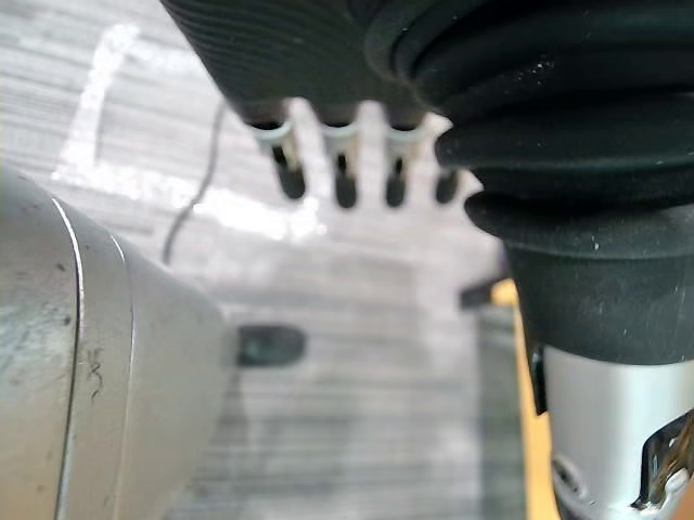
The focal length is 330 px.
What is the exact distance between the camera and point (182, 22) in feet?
0.33

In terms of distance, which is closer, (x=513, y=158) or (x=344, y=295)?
(x=513, y=158)

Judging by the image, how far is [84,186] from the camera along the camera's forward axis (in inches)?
19.25

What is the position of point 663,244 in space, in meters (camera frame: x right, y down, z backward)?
(0.069, -0.006, -0.072)

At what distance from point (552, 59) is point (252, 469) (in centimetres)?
55.1

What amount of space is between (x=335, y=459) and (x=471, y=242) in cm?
48.8

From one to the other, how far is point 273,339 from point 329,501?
0.830 feet

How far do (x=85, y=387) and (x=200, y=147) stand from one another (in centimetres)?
53.9

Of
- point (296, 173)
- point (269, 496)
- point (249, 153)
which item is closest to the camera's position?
point (296, 173)

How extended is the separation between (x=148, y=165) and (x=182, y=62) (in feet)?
0.71

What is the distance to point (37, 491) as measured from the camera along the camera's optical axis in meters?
0.10

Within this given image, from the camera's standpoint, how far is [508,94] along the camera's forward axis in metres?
0.08

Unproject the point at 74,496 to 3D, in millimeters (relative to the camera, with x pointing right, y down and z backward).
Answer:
(-104, 83, -119)

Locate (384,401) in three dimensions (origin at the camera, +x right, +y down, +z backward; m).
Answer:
(0.049, 0.220, -0.552)

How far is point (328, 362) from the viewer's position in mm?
538

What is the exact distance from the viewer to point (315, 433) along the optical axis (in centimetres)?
50.5

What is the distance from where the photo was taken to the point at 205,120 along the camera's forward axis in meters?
0.57

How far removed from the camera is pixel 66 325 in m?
0.10

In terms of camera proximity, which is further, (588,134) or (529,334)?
(529,334)

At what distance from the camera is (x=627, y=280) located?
81 mm

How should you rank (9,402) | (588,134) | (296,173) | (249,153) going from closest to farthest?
(588,134) < (9,402) < (296,173) < (249,153)

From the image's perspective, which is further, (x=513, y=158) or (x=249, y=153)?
(x=249, y=153)
